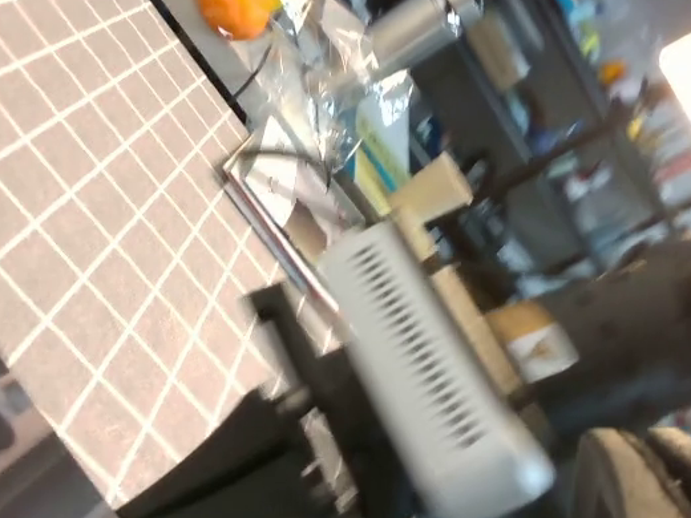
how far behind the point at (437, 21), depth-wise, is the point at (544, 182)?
2.01 m
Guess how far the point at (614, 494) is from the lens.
0.09 m
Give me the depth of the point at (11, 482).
0.38 m
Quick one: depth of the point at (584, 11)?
3.00 m
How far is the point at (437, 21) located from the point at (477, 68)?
1.99 m
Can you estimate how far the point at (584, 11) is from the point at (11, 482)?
2.98 m
